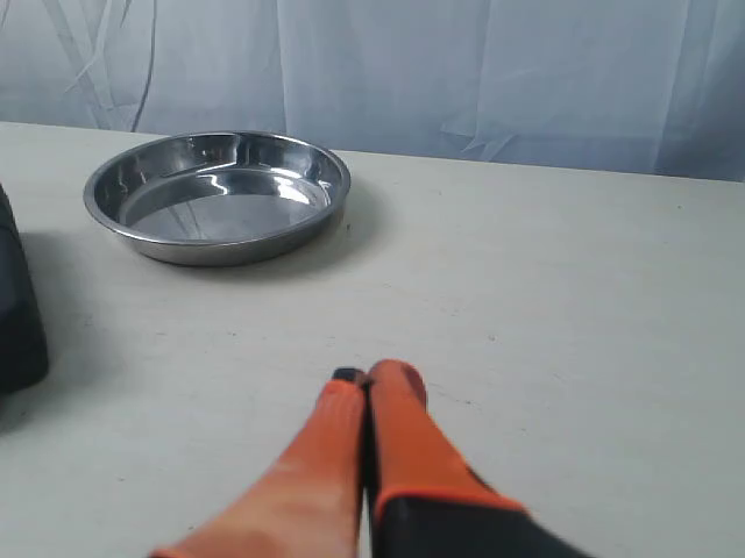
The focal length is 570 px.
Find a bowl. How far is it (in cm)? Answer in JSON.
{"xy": [218, 193], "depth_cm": 57.6}
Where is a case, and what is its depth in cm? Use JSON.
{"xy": [18, 307], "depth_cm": 34.0}
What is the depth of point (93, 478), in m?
0.301
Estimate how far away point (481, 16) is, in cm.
64.0
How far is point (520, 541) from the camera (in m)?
0.062
